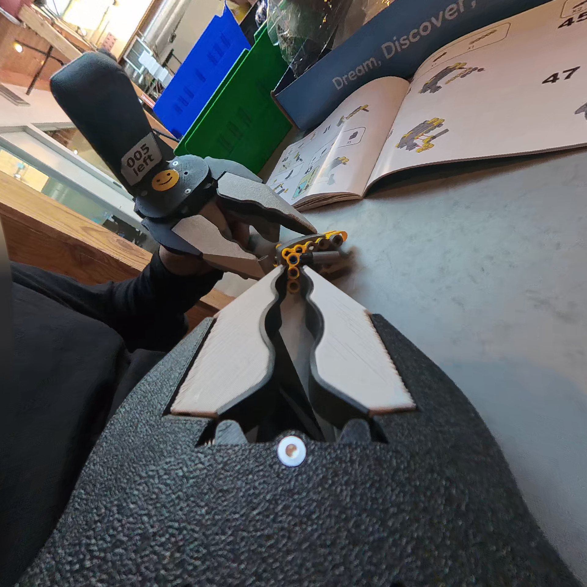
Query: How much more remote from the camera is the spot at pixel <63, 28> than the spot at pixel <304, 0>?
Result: 357.9 centimeters
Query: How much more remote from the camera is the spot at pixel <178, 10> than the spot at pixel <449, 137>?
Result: 429.6 centimeters
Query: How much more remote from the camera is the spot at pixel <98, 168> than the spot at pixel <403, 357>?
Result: 430.7 centimeters
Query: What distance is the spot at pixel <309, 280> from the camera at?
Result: 11.9 centimeters
